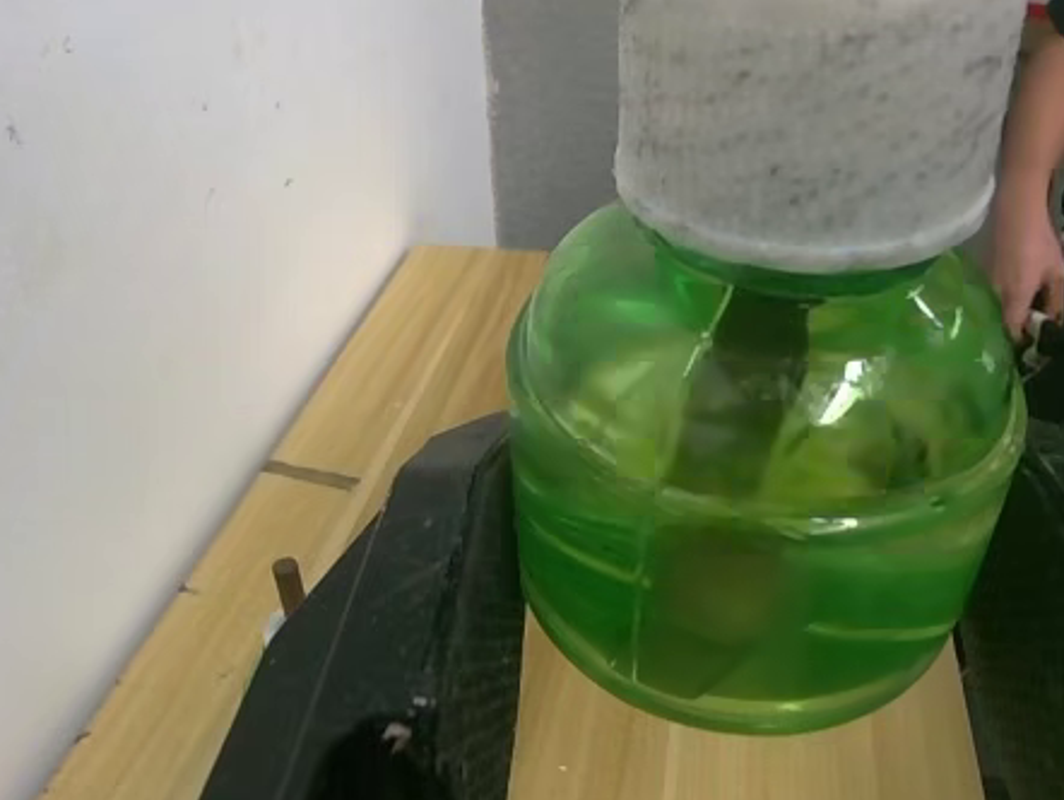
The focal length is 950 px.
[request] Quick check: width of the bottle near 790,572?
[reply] 3.7 cm
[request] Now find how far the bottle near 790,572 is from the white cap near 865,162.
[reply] 2.9 cm
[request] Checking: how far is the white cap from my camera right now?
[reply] 5.8 cm
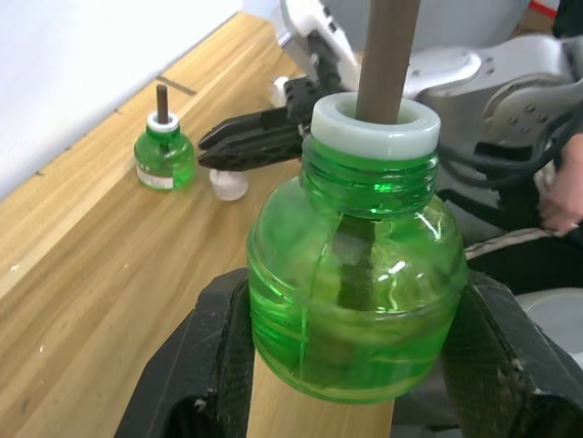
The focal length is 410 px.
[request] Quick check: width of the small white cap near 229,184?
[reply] 2.7 cm
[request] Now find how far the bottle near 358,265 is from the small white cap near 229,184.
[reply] 25.2 cm
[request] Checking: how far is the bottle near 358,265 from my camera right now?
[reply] 6.7 cm
